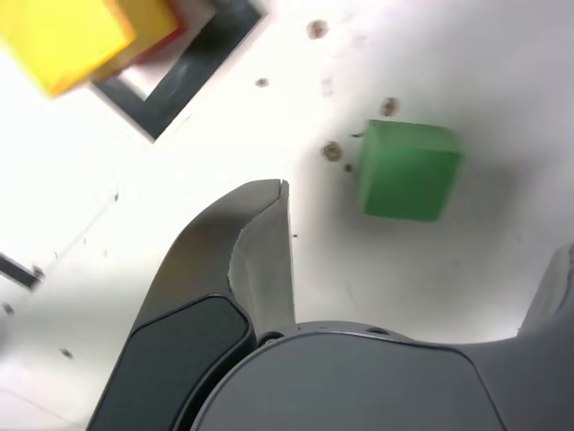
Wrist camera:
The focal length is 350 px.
### depth from camera for pixel (419,96)
In millimetres, please. Roughly is fine.
Roughly 186 millimetres from the viewpoint.

### I'd like the distance from the camera to the yellow cube at pixel (72,35). In millimetres, please. Roughly is fine.
That's 108 millimetres.

### which of pixel (107,118) and the green cube at pixel (407,169) does the camera see from farther away
My answer is pixel (107,118).

### I need the actual distance from pixel (81,200) to the green cube at pixel (407,169), not the on-screen one. In millimetres, please. Roughly is fine.
I'd say 212 millimetres.

